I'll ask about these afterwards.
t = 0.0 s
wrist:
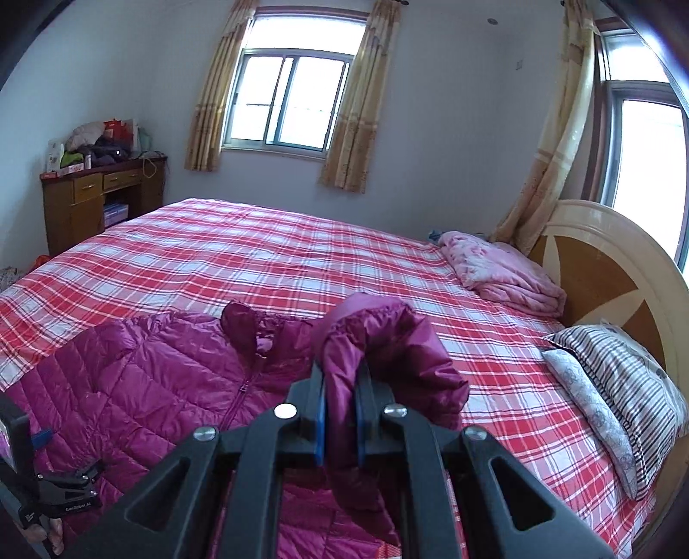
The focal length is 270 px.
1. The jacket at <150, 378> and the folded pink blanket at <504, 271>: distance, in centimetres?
103.6 centimetres.
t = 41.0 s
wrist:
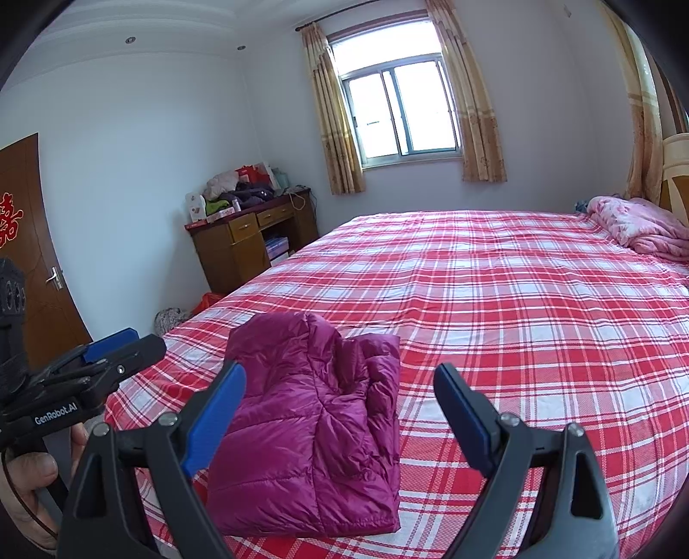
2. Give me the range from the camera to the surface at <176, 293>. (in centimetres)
198.3 centimetres.
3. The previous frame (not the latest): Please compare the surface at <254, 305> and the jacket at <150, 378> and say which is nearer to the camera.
The jacket at <150, 378>.
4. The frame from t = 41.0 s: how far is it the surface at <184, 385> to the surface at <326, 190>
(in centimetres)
205.5 centimetres.
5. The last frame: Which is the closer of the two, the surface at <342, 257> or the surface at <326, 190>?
The surface at <342, 257>.
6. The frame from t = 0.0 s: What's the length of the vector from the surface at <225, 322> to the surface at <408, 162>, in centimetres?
191.4 centimetres.
